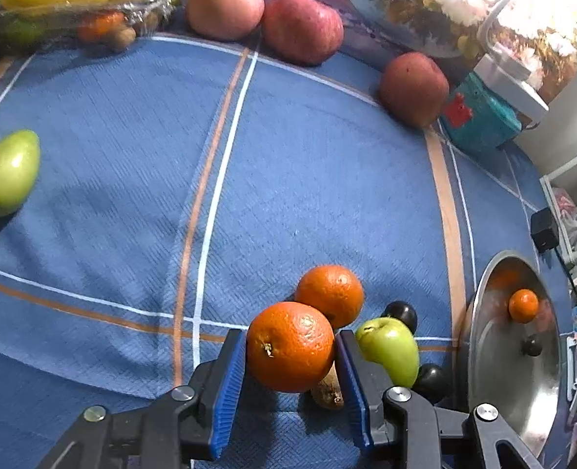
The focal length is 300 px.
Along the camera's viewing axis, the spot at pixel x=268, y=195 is 0.188 meters out.
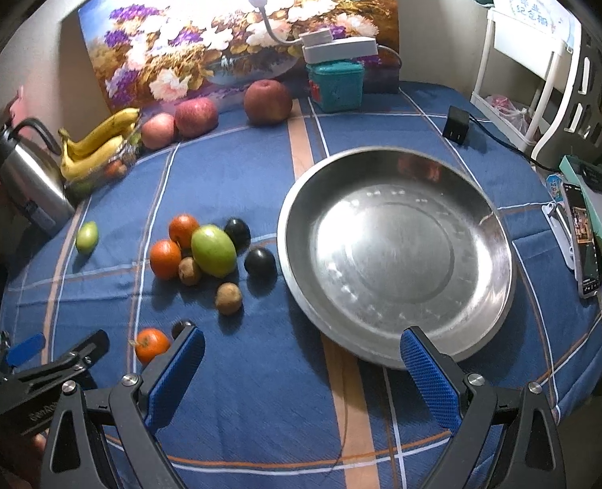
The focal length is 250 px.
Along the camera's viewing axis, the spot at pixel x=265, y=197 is 0.275 meters out.
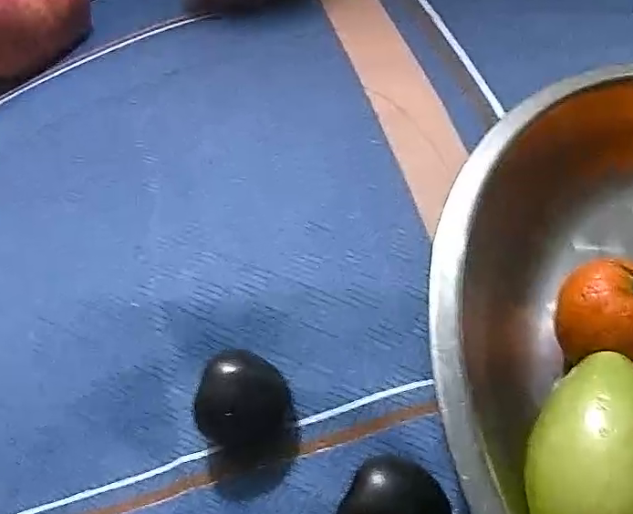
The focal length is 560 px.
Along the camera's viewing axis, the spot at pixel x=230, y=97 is 0.232 meters out.
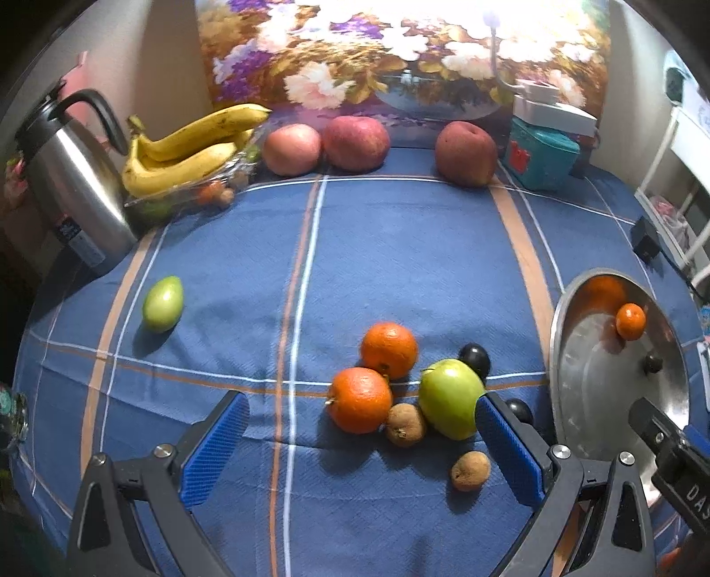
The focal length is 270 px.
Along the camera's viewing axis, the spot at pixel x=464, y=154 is 0.240 meters out.
